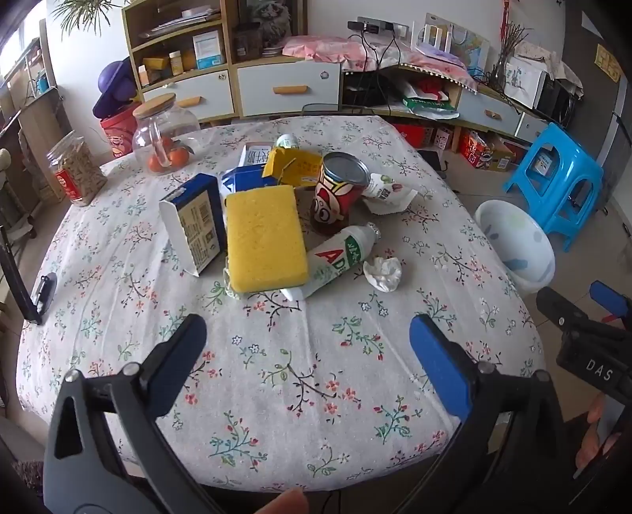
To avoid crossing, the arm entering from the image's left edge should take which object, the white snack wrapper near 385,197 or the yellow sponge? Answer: the yellow sponge
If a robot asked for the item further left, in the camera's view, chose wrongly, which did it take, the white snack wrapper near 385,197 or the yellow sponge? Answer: the white snack wrapper
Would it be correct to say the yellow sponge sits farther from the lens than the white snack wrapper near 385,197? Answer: no
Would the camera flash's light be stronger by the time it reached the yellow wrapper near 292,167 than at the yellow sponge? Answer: no
